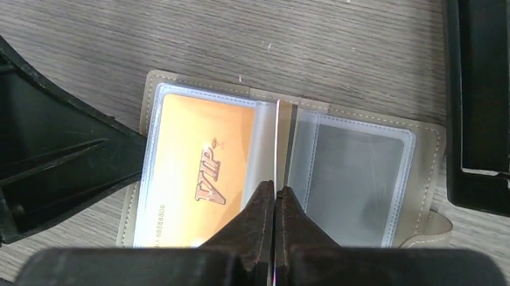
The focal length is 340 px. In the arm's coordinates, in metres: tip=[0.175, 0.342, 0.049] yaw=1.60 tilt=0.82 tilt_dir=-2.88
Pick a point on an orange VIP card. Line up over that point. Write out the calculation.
Orange VIP card: at (206, 172)
Where the gripper would land: (289, 183)
Gap right in the picture ≈ -0.040 m
Gap up in the picture ≈ 0.006 m
Picture right, in the arm's axes = (cos(yaw), sin(yaw)) = (cos(1.60), sin(1.60)) = (-0.029, 1.000)
Picture up, in the arm's axes = (-sin(yaw), cos(yaw)) = (-1.000, -0.029)
Move = gap right · picture right + gap up · picture up = -0.040 · (-0.029, 1.000) + 0.006 · (-1.000, -0.029) = (-0.005, -0.040) m
Goal = tip + move = (0.175, 0.342) + (-0.005, -0.040) = (0.170, 0.302) m
Length of the move = √((-0.005)² + (-0.040)²) = 0.040 m
Lined up already (within 0.02 m)? 0.040 ≥ 0.02, so no
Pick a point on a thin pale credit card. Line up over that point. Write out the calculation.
Thin pale credit card: at (277, 130)
Where the gripper would land: (289, 183)
Gap right in the picture ≈ -0.004 m
Gap up in the picture ≈ 0.027 m
Picture right, in the arm's axes = (cos(yaw), sin(yaw)) = (cos(1.60), sin(1.60)) = (-0.029, 1.000)
Picture up, in the arm's axes = (-sin(yaw), cos(yaw)) = (-1.000, -0.029)
Move = gap right · picture right + gap up · picture up = -0.004 · (-0.029, 1.000) + 0.027 · (-1.000, -0.029) = (-0.027, -0.005) m
Goal = tip + move = (0.175, 0.342) + (-0.027, -0.005) = (0.148, 0.337) m
Length of the move = √((-0.027)² + (-0.005)²) = 0.027 m
Lined up already (within 0.02 m)? 0.027 ≥ 0.02, so no
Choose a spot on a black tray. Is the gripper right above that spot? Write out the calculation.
Black tray: at (485, 74)
Where the gripper would land: (289, 183)
Gap right in the picture ≈ 0.080 m
Gap up in the picture ≈ 0.049 m
Picture right, in the arm's axes = (cos(yaw), sin(yaw)) = (cos(1.60), sin(1.60)) = (-0.029, 1.000)
Picture up, in the arm's axes = (-sin(yaw), cos(yaw)) = (-1.000, -0.029)
Move = gap right · picture right + gap up · picture up = 0.080 · (-0.029, 1.000) + 0.049 · (-1.000, -0.029) = (-0.051, 0.079) m
Goal = tip + move = (0.175, 0.342) + (-0.051, 0.079) = (0.124, 0.421) m
Length of the move = √((-0.051)² + 0.079²) = 0.094 m
Lined up (within 0.02 m)? 0.094 ≥ 0.02, so no
